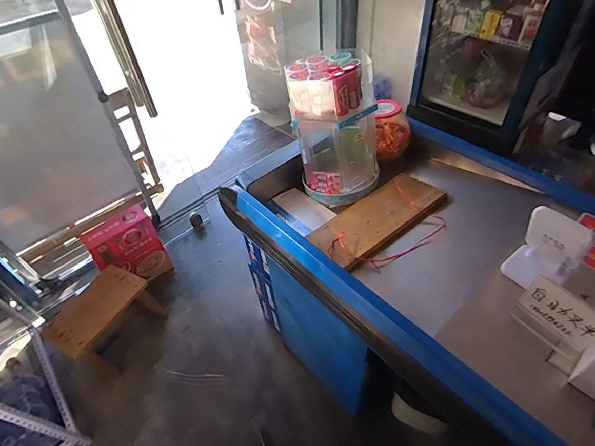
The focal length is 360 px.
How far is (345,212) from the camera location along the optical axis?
898 millimetres

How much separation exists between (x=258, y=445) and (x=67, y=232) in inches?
69.73

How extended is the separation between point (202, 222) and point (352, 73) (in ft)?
4.71

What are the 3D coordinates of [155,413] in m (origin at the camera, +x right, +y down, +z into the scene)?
(-0.548, 0.734, 1.399)

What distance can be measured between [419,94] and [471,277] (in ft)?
4.94

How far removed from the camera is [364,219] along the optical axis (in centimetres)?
87.1

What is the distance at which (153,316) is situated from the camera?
1613mm

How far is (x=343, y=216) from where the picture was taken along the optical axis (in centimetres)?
88.7

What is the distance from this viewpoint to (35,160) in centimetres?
142.7

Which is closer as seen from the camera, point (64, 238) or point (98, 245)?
point (98, 245)

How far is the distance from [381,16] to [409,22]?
174 mm

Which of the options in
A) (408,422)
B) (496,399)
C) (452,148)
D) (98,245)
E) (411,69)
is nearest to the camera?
(496,399)

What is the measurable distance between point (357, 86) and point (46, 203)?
4.771ft

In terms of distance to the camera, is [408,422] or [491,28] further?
[491,28]

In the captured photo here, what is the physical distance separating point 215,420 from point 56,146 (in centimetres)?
122.9

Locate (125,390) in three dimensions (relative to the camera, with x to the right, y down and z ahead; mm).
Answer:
(-677, 663, 1433)

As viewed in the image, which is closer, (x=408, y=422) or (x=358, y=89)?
(x=358, y=89)

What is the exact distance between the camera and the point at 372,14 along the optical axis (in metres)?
1.99

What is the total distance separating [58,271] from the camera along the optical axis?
197.2 cm

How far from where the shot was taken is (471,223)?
821 millimetres

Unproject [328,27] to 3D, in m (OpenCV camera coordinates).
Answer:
(0.175, -1.099, 2.041)

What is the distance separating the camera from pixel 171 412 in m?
1.40

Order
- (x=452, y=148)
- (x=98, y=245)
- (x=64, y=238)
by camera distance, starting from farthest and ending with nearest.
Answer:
(x=64, y=238) → (x=98, y=245) → (x=452, y=148)
